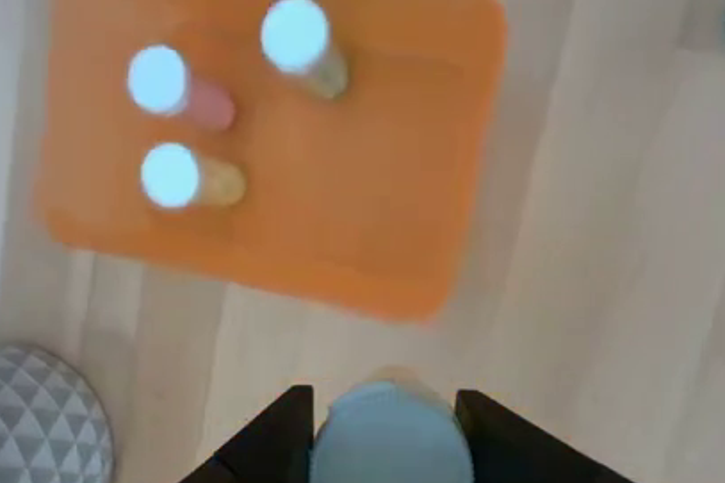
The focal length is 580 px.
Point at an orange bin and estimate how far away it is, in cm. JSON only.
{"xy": [351, 205], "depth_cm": 29.2}
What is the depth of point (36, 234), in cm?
33.0
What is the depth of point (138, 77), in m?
0.24
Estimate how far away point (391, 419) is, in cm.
8.9
